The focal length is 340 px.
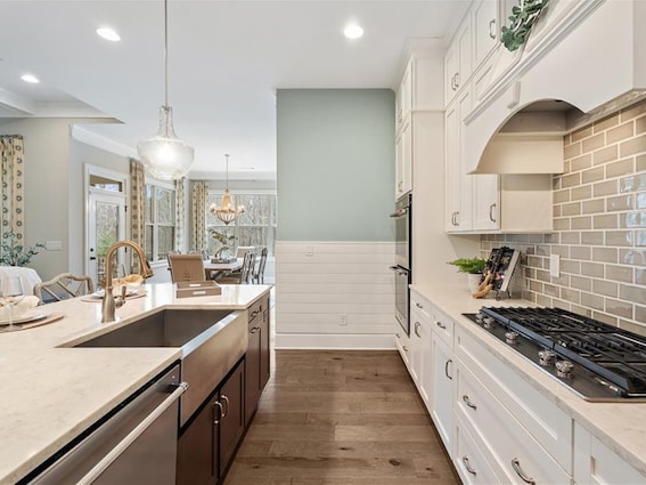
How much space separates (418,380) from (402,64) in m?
2.83

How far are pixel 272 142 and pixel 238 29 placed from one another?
3308 millimetres

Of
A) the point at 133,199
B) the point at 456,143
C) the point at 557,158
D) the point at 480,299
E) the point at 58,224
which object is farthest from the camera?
the point at 133,199

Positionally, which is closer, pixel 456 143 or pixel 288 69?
pixel 456 143

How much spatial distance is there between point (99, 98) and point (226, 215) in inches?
131

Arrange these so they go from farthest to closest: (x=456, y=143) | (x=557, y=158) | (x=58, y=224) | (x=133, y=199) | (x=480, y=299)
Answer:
(x=133, y=199)
(x=58, y=224)
(x=456, y=143)
(x=480, y=299)
(x=557, y=158)

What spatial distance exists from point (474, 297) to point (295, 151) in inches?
100

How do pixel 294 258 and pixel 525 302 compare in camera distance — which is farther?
pixel 294 258

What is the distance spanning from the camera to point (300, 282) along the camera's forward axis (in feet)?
12.6

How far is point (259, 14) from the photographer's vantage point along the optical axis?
8.62 feet

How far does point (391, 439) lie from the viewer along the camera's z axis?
2127 mm

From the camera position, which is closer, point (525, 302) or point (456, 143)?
point (525, 302)

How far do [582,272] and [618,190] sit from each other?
0.42 metres

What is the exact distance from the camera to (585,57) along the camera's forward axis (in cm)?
91

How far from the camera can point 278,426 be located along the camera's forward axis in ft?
7.56

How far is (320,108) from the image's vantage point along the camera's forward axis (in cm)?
386

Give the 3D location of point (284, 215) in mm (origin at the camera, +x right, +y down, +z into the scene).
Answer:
(-426, -306, 3875)

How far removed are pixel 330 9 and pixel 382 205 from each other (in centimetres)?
193

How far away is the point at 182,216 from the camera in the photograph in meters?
8.72

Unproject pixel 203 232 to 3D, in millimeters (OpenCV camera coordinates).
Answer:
(-3074, -266, 9050)

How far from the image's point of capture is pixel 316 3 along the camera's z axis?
8.19 ft

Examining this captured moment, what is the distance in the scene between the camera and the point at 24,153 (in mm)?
5139

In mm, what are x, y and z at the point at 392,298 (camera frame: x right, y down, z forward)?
(773, 616, 3766)
